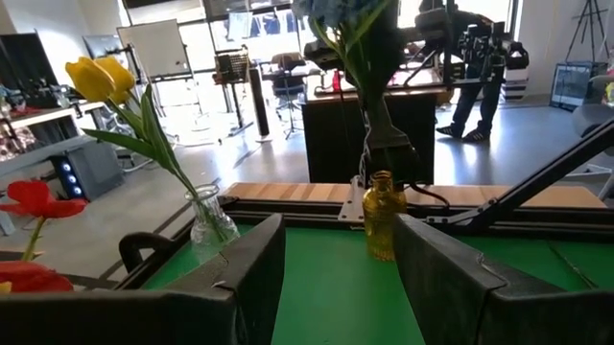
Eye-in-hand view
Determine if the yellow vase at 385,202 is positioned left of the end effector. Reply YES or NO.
NO
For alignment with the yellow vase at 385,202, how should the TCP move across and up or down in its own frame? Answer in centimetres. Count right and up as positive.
(9.6, -13.3)
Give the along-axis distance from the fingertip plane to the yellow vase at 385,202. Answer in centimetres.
30.9
